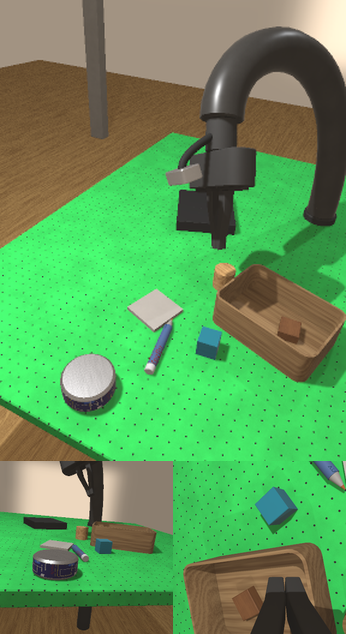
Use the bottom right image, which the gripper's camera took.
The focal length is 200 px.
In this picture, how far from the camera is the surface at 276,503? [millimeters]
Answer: 260
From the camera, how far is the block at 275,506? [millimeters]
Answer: 261
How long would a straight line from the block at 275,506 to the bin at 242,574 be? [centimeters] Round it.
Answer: 14
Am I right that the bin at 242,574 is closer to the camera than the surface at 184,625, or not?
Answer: yes
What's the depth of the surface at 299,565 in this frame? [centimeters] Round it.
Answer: 29
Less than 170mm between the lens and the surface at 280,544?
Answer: no
